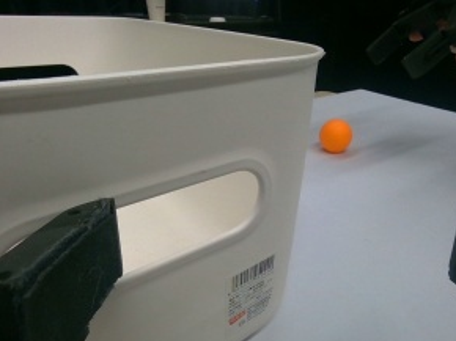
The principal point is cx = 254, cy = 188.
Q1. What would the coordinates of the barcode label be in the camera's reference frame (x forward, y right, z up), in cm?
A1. (17.7, -0.2, -5.3)

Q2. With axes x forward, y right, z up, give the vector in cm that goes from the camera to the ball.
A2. (41.3, 9.7, 6.4)

